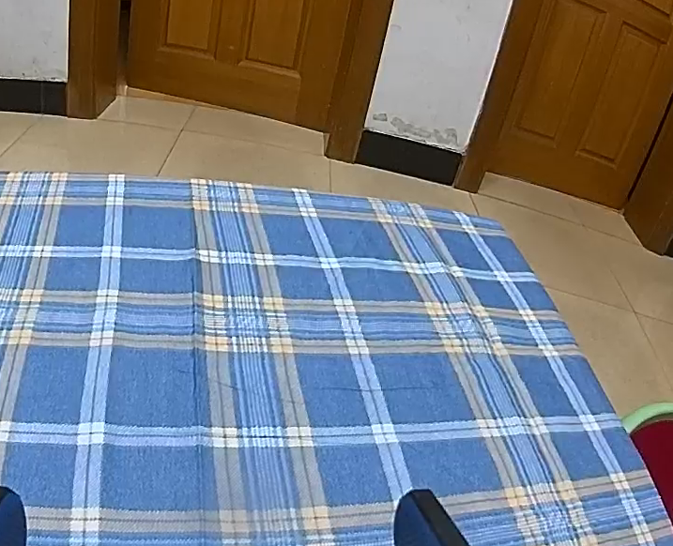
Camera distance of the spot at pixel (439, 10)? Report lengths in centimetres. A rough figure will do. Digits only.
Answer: 163
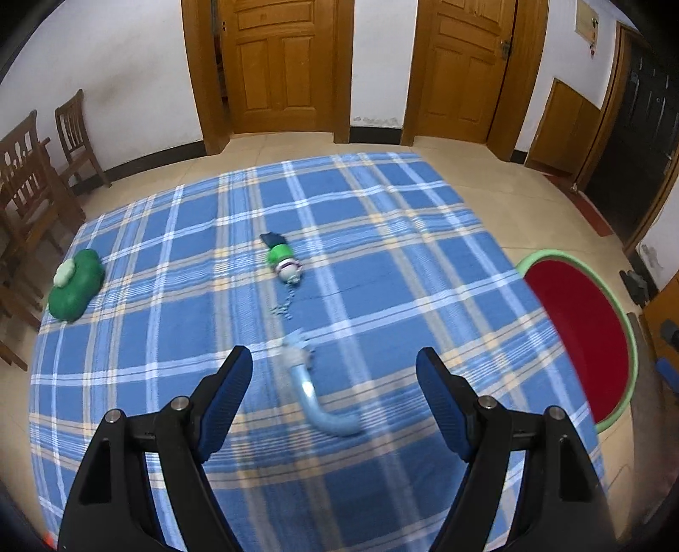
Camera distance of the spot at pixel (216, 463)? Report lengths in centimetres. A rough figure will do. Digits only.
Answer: 12
